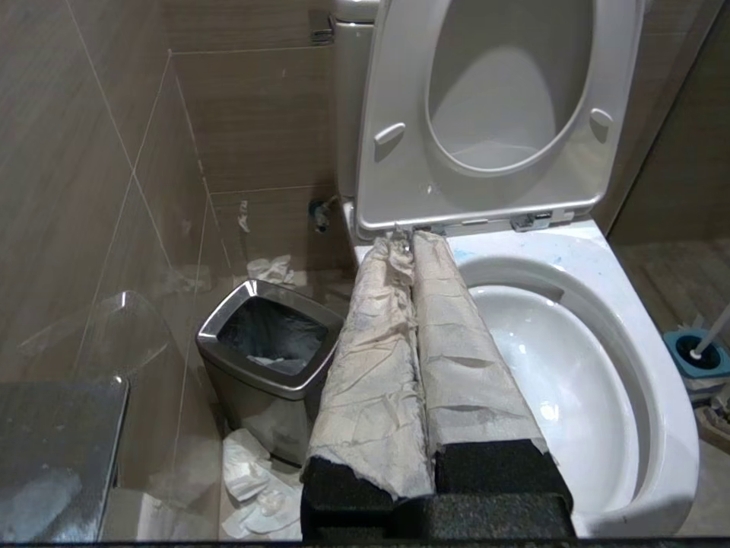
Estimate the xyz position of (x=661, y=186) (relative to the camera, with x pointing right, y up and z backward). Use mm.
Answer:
(711, 210, -1186)

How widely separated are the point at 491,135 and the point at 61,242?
0.557m

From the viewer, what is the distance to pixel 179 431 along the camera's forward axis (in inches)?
29.22

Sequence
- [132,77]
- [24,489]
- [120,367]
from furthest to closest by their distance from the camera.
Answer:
[132,77] > [120,367] > [24,489]

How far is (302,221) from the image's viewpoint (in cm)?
122.2

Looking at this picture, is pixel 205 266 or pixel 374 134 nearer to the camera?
pixel 374 134

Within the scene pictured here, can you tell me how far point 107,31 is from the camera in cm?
58.1

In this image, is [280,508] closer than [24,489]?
No

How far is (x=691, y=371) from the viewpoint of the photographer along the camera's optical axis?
0.915 meters

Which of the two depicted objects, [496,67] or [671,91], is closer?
[496,67]

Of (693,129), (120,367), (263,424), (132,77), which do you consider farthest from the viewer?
(693,129)

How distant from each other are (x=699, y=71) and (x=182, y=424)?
1.190m

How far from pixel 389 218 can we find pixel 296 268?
62.8cm

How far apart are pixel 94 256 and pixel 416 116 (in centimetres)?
42.6

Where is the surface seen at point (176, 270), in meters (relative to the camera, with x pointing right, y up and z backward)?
(-0.313, 0.005, -0.811)

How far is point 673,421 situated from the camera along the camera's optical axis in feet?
1.899

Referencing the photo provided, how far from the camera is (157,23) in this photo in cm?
79.9

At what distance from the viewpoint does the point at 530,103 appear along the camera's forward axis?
695 mm

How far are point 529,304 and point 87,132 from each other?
0.669 meters

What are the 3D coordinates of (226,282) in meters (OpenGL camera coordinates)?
(-0.346, -0.024, -1.232)

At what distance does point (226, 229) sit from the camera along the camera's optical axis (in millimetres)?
1197

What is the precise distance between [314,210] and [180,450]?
63.2 centimetres

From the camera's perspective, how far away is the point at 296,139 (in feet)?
3.434
